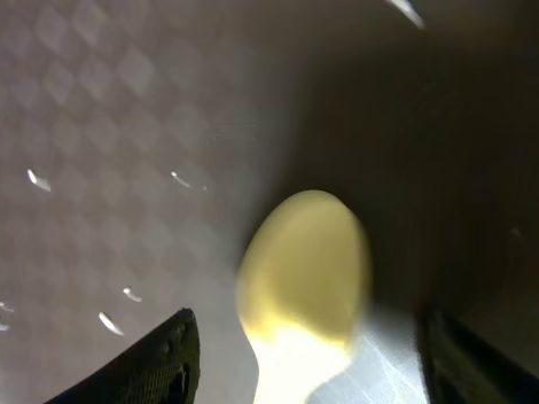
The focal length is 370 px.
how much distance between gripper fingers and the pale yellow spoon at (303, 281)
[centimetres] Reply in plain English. The fingertips are 1.5 cm from the pale yellow spoon at (303, 281).
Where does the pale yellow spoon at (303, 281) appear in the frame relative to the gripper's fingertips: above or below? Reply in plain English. In the frame, the pale yellow spoon at (303, 281) is above the gripper's fingertips.
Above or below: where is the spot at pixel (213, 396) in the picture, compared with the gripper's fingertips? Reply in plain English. In the picture, the spot at pixel (213, 396) is below the gripper's fingertips.
